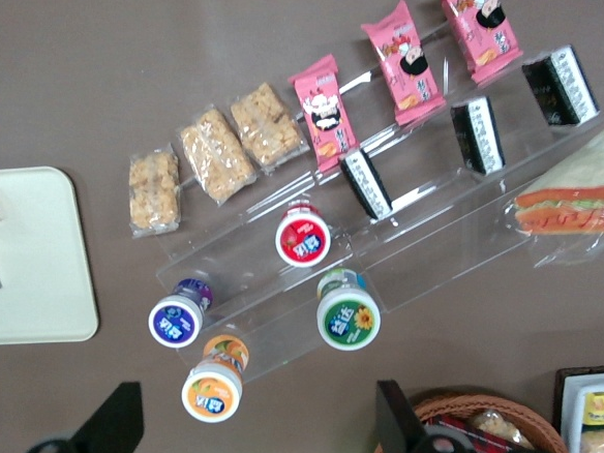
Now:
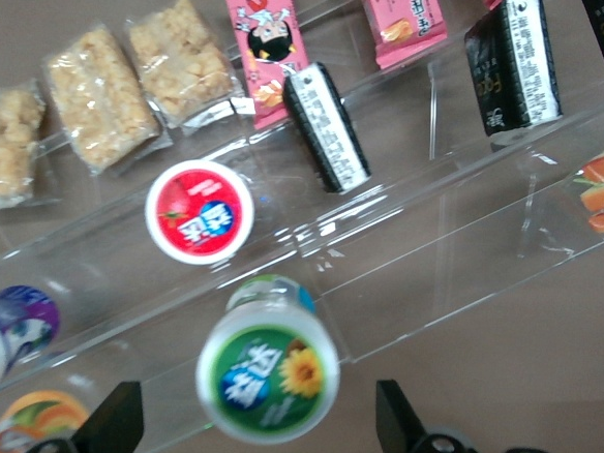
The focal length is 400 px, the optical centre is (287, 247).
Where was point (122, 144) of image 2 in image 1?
[235, 186]
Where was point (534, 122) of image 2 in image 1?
[488, 172]
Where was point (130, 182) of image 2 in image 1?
[235, 204]
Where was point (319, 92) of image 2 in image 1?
[361, 165]
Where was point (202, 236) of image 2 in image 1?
[304, 253]
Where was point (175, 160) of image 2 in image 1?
[265, 190]
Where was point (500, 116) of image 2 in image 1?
[471, 163]
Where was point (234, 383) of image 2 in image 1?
[334, 324]
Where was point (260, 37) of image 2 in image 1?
[319, 115]
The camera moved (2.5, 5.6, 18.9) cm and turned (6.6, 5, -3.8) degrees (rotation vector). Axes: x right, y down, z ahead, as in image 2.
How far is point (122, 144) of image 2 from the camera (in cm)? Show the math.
Match in image 1: (235, 186)
Lens distortion: small
Without the rotation = (235, 186) rotated by (-6.6, -5, 3.8) degrees = (202, 228)
Disparity in y = 228 − 144 = 84 px
Pixels from centre = 228 − 247 = -19 px
Depth = (focal length × move down − pixels from centre × move ahead) / disparity = (400 × 5.6 − (-19) × 18.9) / 84 = (2240 − (-359.1)) / 84 = 2599.1 / 84 = 30.9 cm
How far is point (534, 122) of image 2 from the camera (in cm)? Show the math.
Match in image 1: (488, 172)
Lens distortion: small
Without the rotation = (488, 172) rotated by (-6.6, -5, 3.8) degrees = (447, 232)
Disparity in y = 232 − 122 = 110 px
Pixels from centre = 232 − 247 = -15 px
Depth = (focal length × move down − pixels from centre × move ahead) / disparity = (400 × 5.6 − (-15) × 18.9) / 110 = (2240 − (-283.5)) / 110 = 2523.5 / 110 = 22.9 cm
